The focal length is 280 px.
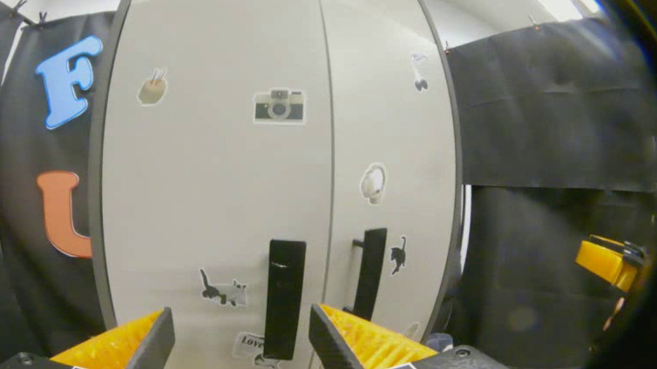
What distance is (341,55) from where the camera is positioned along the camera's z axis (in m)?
0.33

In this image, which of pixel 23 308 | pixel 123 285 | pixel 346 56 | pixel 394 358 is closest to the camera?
pixel 394 358

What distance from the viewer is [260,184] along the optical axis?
0.29m

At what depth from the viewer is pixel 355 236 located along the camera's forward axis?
328 millimetres

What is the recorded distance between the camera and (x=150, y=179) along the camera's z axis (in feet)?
0.83

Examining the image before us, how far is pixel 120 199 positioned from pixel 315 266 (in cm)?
24.0

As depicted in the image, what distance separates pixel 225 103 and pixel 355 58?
18.5 cm

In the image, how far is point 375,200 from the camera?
13.39 inches

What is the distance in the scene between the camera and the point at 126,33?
234mm

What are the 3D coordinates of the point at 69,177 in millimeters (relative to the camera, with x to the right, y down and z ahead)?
(-778, -32, 577)

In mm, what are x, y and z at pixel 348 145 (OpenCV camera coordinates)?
(25, -51, 323)

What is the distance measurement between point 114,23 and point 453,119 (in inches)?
20.71

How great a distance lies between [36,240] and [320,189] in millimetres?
942

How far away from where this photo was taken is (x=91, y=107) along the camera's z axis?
0.60m

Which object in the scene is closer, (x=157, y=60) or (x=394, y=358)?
(x=394, y=358)

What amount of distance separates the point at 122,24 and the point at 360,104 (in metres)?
0.34

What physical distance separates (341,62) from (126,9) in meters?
0.31

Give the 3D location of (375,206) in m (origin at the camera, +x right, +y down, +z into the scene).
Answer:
(0.058, 0.030, 0.340)

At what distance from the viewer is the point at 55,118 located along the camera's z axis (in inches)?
21.18

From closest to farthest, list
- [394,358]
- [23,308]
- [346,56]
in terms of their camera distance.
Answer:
[394,358] < [346,56] < [23,308]

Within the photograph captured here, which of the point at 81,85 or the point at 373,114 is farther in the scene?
the point at 81,85

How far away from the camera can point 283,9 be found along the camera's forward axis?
0.991 feet

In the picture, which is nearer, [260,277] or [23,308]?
[260,277]
